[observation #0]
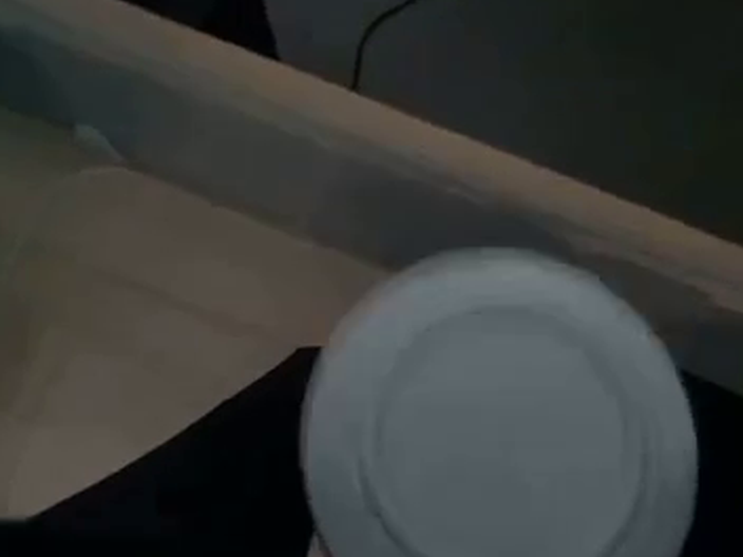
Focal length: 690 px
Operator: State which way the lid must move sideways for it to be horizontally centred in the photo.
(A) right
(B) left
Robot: (B) left
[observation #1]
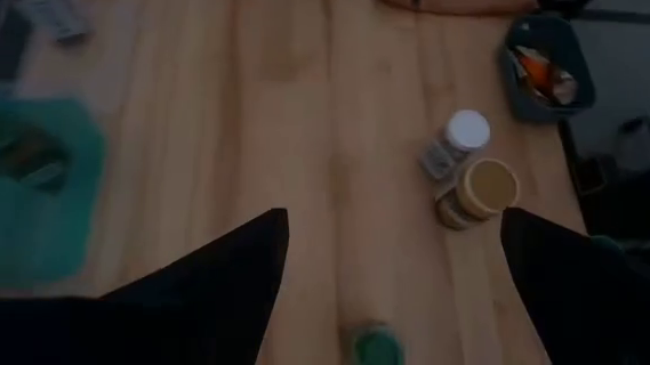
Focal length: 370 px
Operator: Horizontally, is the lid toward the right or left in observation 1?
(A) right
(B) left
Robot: (A) right
